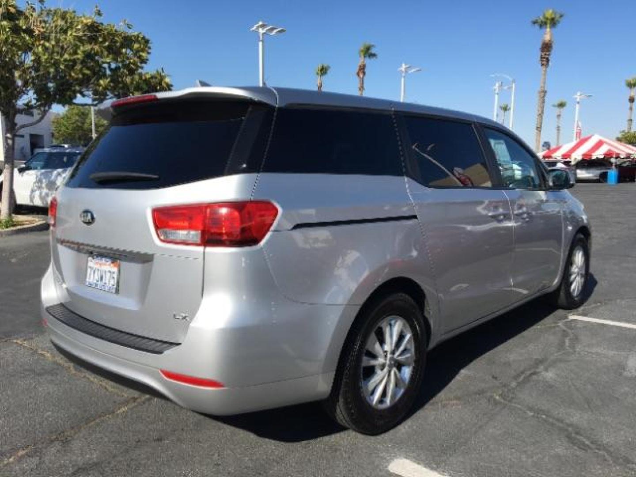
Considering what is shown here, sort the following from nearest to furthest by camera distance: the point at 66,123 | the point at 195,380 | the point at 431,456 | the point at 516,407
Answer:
1. the point at 195,380
2. the point at 431,456
3. the point at 516,407
4. the point at 66,123

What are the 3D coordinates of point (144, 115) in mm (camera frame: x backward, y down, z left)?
(-2959, -666, 935)

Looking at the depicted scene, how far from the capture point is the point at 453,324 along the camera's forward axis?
3.59 meters

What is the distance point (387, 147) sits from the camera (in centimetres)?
315

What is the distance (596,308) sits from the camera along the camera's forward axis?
568 centimetres

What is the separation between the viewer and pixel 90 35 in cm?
1047

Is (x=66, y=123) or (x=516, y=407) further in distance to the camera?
(x=66, y=123)

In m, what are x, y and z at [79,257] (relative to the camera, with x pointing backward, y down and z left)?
(-2.92, 0.10, 1.27)

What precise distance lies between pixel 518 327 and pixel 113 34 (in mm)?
9548

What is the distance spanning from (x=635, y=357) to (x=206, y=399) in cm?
349

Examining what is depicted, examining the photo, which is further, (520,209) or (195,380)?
(520,209)

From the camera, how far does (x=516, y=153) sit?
459 centimetres

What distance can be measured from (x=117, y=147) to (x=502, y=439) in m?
2.63

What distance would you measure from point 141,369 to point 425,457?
1.48 meters

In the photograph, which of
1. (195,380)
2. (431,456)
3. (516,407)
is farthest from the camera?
(516,407)

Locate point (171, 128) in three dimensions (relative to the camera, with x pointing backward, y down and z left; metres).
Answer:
(-2.78, -0.56, 0.74)

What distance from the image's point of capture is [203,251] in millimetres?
2346

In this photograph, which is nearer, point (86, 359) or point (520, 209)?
point (86, 359)

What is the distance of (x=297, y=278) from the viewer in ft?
8.07

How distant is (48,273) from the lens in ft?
10.9

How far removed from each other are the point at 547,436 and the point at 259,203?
206cm

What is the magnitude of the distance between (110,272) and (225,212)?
0.78 metres

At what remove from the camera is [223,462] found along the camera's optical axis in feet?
9.00
